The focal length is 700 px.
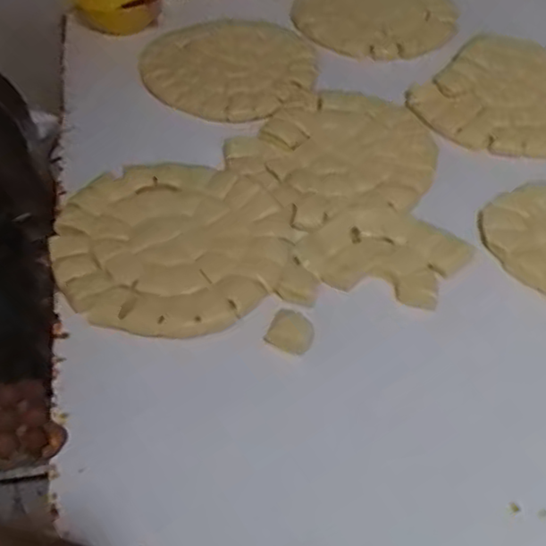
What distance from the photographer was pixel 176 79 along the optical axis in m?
1.12

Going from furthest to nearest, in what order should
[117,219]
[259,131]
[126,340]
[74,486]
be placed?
[259,131] → [117,219] → [126,340] → [74,486]

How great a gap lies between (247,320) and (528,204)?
0.39 metres

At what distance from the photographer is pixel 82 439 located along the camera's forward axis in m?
0.70

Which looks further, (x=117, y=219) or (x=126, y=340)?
(x=117, y=219)

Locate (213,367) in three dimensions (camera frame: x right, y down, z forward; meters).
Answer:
(-0.065, 0.102, 0.758)

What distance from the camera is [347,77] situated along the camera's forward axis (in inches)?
44.53

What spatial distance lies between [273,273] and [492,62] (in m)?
0.55

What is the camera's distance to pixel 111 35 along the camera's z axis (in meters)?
1.37

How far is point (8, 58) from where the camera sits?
143.0 centimetres

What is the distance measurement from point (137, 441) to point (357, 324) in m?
0.27

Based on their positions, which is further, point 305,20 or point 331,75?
point 305,20

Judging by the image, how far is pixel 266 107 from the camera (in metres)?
1.06

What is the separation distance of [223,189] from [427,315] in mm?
321

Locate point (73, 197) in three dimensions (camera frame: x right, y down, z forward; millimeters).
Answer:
(-266, -100, 929)

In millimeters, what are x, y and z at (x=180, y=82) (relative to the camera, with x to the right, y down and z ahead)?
(-147, -304, 1119)

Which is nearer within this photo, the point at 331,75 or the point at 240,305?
the point at 240,305

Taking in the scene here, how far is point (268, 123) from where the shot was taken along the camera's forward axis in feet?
3.39

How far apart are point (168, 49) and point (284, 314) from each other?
1.910ft

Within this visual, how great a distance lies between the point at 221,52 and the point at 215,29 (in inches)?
2.51

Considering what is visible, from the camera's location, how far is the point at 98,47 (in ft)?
4.55

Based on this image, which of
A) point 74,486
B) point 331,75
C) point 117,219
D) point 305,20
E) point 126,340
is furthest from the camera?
point 305,20

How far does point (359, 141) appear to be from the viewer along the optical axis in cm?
101.3
